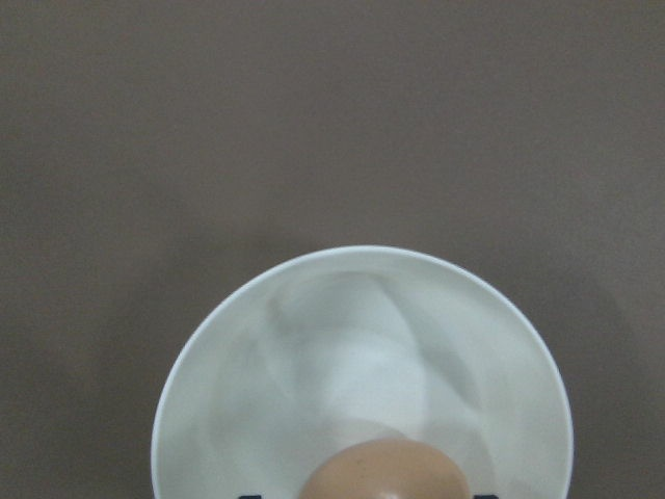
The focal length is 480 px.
What's the depth of the point at (417, 365) in this frame? Report lengths in cm. A rough figure will do. Answer in JSON. Answer: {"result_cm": 18}
Estimate how far from the lens the point at (60, 186) is. Report lengths in cm. A rough figure will do. Answer in JSON. Answer: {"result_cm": 17}
How far is it from the point at (452, 371) over to the point at (347, 183)? Report lengths in cm. A rough figure will do. Answer in JSON. Answer: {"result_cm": 8}
If I'm looking through this camera, how far away is the point at (347, 183)? Report lengths in cm. A rough figure will do. Answer in JSON. Answer: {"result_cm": 18}
